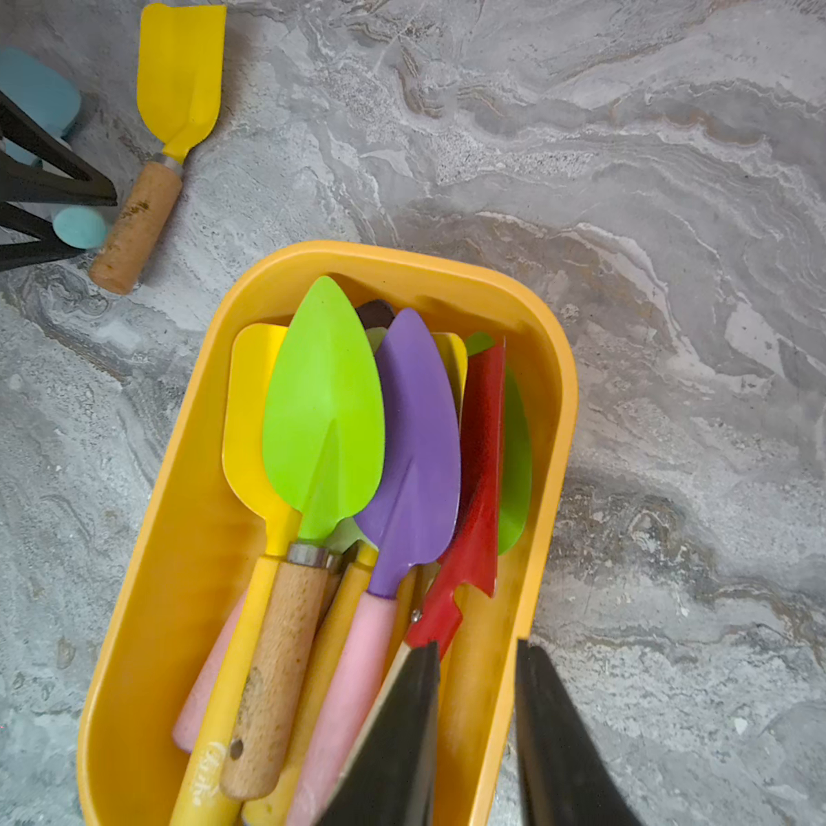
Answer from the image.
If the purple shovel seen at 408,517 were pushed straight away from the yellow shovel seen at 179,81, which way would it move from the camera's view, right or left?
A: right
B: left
A
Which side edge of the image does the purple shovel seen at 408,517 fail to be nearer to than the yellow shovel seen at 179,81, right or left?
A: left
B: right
A
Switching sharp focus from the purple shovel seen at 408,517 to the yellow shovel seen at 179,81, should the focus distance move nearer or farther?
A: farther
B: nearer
A
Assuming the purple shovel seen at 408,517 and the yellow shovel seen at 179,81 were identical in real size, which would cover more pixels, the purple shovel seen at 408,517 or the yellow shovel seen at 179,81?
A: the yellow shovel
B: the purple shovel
B
